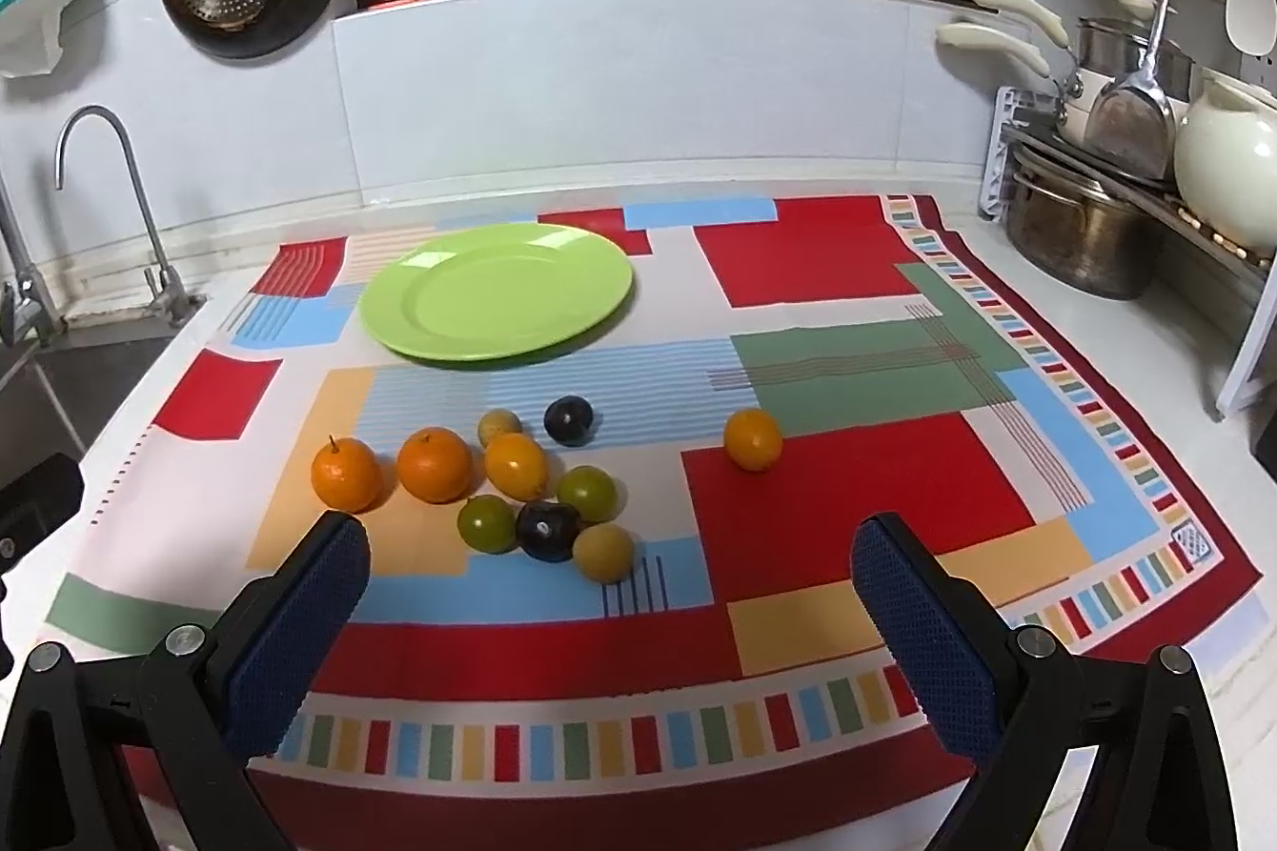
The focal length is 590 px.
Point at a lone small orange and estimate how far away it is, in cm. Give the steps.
Position in the image: (753, 441)
Opposite edges: (753, 408), (753, 472)
Apparent span = 472 - 408 = 64 px
Physical span ~ 3.4 cm
Depth = focal length * physical span / apparent span = 590 * 3.4 / 64 = 31.3 cm
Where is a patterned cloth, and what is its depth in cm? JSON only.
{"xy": [839, 266], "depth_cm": 49.7}
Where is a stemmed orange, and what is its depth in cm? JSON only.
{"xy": [349, 475], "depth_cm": 27.5}
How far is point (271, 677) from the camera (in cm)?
6.4
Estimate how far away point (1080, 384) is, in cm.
33.7
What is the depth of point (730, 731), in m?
0.187
